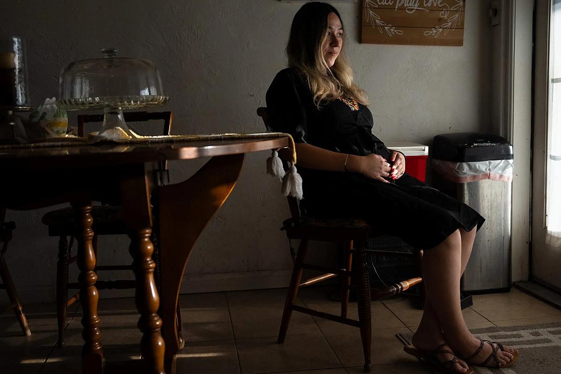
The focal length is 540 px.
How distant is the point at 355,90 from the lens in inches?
90.6

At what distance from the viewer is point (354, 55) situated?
9.62ft

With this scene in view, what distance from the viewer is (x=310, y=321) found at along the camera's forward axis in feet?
8.12

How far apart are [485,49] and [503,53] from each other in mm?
151

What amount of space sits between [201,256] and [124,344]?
772mm

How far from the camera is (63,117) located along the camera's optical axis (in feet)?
5.72

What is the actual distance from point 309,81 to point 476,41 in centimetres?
142

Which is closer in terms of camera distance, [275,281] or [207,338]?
[207,338]

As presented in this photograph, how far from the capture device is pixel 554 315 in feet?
8.18

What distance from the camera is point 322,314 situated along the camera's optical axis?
205 cm

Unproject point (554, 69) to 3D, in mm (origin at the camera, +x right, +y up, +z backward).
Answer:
(1375, 591, -2728)

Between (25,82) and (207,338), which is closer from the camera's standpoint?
(25,82)

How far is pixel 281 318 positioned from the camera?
257 cm

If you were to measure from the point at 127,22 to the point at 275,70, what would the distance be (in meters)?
0.79

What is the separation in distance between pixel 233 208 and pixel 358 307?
1184 mm

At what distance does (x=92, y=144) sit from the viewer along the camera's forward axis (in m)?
1.37

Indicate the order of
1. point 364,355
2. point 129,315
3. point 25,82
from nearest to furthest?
point 25,82, point 364,355, point 129,315

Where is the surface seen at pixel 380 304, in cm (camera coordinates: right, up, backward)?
(50, -58, -268)

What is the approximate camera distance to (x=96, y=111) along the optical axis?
276 cm

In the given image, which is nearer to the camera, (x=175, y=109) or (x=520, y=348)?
(x=520, y=348)

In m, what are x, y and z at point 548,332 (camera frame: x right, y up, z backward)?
(1.13, -0.61, -2.28)

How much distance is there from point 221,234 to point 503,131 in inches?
64.6

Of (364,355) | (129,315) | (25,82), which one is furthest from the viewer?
(129,315)
